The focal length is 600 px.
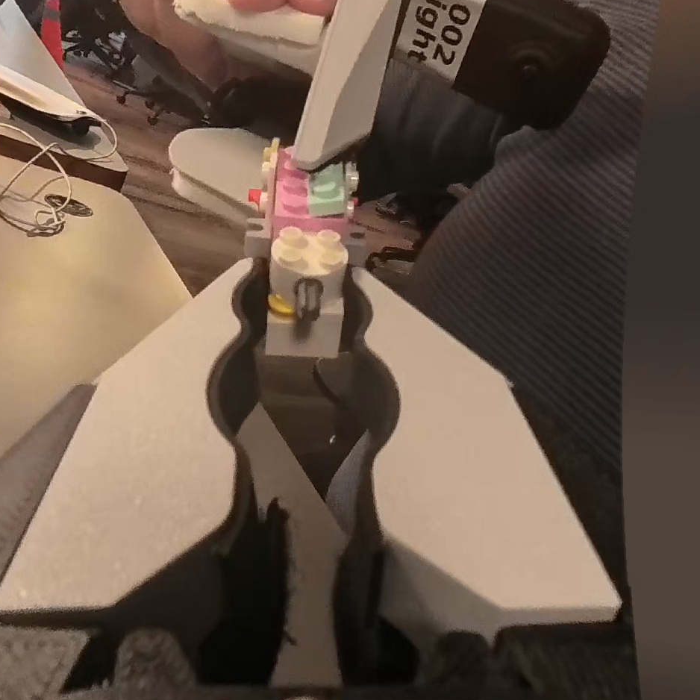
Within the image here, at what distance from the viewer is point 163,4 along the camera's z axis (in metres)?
0.189

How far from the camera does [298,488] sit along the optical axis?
28.1 cm

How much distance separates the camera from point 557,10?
0.755 ft

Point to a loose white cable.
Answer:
(38, 200)

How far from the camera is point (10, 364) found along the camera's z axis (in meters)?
0.255

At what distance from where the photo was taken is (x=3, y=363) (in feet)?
0.830

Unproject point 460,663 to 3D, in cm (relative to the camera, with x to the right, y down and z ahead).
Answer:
(1.0, 3.0, 6.1)

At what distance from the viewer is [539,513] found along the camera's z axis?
0.077 meters

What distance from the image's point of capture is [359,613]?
0.233m

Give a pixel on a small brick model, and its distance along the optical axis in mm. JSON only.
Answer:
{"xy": [306, 207], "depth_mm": 129}

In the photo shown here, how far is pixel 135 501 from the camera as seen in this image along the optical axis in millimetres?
74
